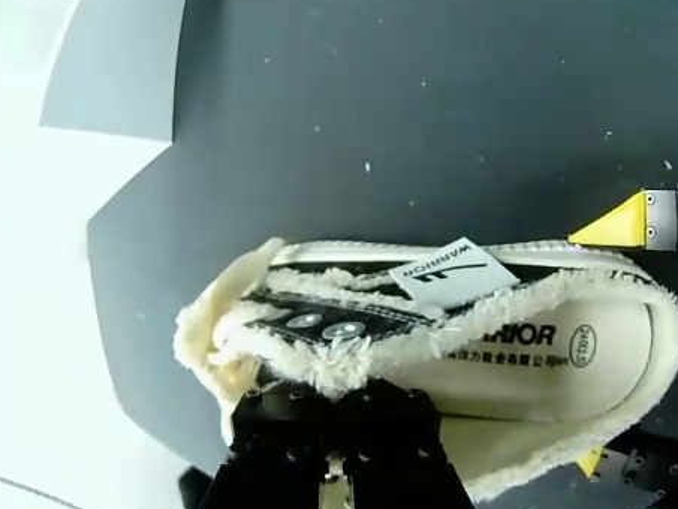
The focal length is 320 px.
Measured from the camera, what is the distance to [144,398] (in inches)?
14.48

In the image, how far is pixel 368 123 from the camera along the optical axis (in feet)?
0.545

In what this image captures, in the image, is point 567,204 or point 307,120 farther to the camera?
point 307,120

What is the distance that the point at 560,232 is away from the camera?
0.120 meters

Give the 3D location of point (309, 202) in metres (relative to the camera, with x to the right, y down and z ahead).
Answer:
(-0.018, -0.031, 0.190)

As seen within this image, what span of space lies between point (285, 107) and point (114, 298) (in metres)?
0.390

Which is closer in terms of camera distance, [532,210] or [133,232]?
[532,210]

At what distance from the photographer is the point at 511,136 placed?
0.128 m

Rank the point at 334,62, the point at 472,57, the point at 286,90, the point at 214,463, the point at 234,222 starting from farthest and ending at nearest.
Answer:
1. the point at 214,463
2. the point at 234,222
3. the point at 286,90
4. the point at 334,62
5. the point at 472,57

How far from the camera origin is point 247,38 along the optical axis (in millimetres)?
212

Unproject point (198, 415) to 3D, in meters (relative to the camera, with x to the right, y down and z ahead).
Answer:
(-0.149, 0.172, 0.283)

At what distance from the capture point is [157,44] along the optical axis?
24.3cm

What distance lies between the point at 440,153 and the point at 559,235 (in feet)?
0.233

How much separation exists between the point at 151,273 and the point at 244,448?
0.297 m

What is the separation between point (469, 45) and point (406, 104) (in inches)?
1.98

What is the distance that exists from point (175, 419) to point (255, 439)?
1.126 feet

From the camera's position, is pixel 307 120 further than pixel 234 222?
No

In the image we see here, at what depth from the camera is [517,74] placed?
0.398 ft

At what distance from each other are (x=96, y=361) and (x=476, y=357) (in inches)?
59.66

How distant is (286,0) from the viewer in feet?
0.622

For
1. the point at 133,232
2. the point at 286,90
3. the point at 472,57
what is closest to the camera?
the point at 472,57

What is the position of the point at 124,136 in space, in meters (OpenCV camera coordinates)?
(-0.191, -0.105, 0.222)

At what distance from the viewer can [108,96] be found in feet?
0.662
